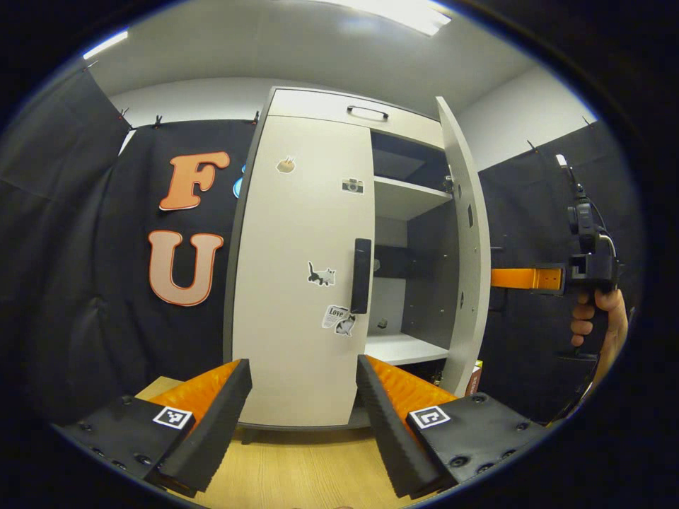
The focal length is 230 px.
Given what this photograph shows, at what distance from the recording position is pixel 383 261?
78.6cm

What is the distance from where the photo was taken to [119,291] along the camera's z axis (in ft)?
1.911

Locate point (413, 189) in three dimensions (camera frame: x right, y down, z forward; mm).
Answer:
(193, -185, 536)

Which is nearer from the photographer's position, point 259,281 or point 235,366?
point 235,366

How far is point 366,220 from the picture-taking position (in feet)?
1.458

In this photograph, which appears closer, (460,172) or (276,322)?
(276,322)

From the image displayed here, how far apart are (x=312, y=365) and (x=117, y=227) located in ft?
3.156

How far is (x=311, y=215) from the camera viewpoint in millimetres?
420

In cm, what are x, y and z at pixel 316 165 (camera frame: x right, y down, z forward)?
(-4.3, -21.5, 44.3)

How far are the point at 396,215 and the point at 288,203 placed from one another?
457mm

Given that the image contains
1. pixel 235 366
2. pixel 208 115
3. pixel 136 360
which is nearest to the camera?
pixel 235 366

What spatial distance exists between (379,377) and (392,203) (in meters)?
0.598

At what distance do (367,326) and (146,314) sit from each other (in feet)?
2.813

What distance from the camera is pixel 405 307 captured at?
0.774 meters

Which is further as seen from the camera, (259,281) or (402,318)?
(402,318)

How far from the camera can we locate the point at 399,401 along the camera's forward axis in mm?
86

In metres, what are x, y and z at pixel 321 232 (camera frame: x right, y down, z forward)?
(-0.033, -0.046, 0.420)

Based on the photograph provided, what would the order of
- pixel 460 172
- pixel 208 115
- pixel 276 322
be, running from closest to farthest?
pixel 276 322 < pixel 460 172 < pixel 208 115

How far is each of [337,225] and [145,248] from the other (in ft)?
2.575

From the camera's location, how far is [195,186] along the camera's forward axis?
2.467 feet

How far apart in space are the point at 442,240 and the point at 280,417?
0.640 m

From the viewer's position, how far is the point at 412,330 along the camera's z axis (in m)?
0.693

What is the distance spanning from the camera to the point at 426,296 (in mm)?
649
